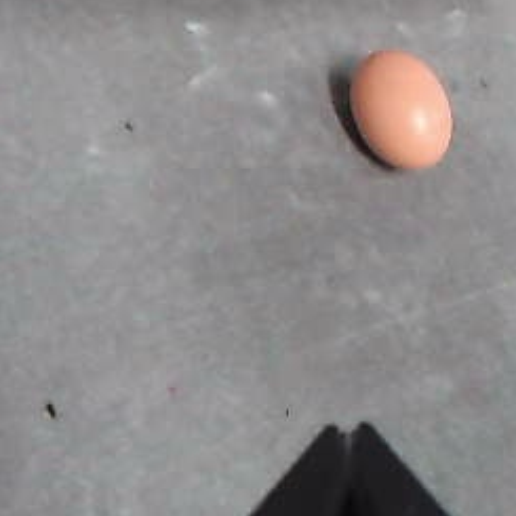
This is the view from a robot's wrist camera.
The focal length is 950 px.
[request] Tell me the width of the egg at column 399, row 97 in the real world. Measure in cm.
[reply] 4.5 centimetres wide.
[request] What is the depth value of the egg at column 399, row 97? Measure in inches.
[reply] 17.3 inches or so.
